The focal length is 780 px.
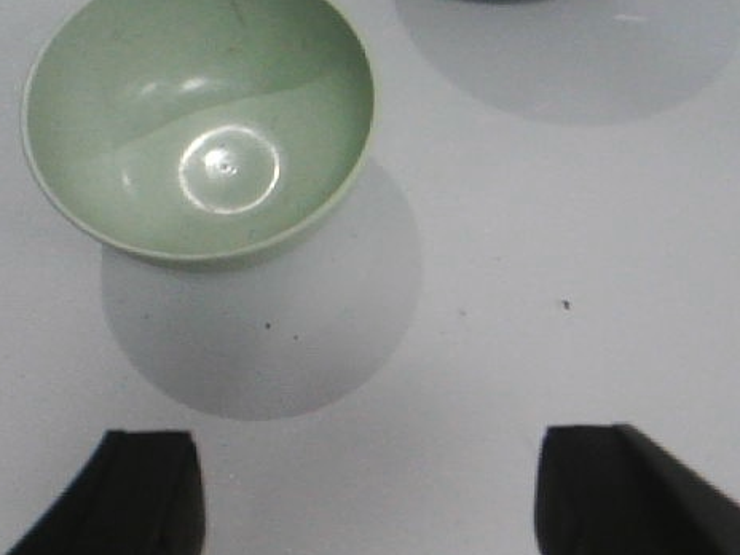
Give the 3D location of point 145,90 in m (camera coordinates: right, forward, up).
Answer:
(-0.104, 0.362, 0.087)

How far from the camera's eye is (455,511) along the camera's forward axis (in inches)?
11.83

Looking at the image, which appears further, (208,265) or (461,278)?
(461,278)

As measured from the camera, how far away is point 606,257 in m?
0.341

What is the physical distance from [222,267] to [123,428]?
0.246 ft

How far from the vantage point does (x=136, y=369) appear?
317 millimetres

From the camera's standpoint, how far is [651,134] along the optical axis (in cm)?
36.5

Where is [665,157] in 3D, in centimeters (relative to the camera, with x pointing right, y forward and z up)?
(13.4, 36.0, 5.4)

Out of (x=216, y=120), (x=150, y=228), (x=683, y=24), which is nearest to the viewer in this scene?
(x=150, y=228)

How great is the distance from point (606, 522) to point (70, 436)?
0.852 feet

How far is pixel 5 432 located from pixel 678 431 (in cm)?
26.3

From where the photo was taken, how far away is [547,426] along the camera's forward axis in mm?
314

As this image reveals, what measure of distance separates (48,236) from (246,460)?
13.1 centimetres

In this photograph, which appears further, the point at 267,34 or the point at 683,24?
the point at 683,24

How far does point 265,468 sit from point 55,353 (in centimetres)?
9.9

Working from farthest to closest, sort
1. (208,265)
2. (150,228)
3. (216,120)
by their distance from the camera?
1. (216,120)
2. (150,228)
3. (208,265)

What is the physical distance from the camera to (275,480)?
0.303 metres

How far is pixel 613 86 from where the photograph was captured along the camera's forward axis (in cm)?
37.4

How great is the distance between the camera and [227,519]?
29.7 centimetres

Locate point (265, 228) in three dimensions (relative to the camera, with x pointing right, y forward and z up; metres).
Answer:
(-0.046, 0.343, 0.021)

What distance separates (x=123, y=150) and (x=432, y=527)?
0.693 feet

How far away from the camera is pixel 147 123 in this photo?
36.2cm
